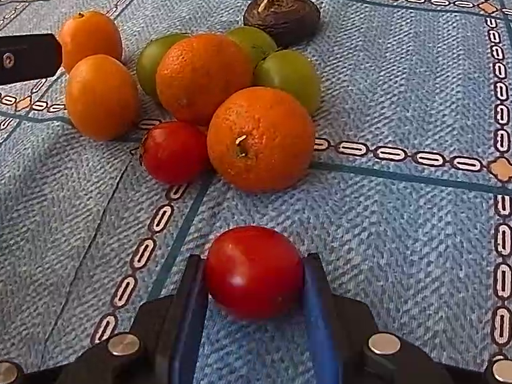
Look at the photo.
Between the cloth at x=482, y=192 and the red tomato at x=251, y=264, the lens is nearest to the red tomato.
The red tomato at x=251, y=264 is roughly 27 millimetres across.
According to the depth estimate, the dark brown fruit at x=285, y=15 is 202 millimetres from the camera.
